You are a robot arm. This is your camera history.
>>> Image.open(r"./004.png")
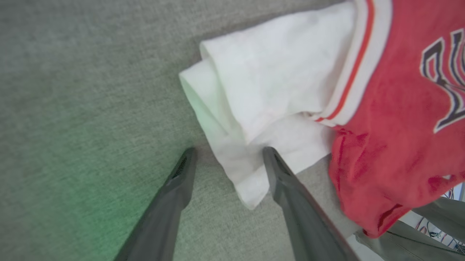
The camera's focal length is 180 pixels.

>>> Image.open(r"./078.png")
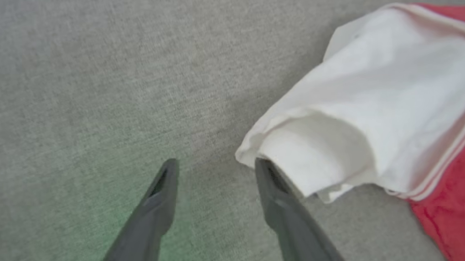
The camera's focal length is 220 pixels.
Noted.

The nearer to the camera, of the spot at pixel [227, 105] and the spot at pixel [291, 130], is the spot at pixel [291, 130].
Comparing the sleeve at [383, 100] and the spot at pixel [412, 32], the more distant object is the spot at pixel [412, 32].
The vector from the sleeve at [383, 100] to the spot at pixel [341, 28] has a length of 8.3 centimetres.
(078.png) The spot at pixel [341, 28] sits 15.1 centimetres from the camera.
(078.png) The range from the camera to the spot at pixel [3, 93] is 11.1 centimetres.
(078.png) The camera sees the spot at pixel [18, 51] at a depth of 12.0 centimetres.
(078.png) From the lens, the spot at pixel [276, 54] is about 14.6 centimetres away.
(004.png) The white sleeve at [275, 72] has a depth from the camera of 8.0 centimetres.
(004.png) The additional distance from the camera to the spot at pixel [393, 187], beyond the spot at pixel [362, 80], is 3.7 centimetres.
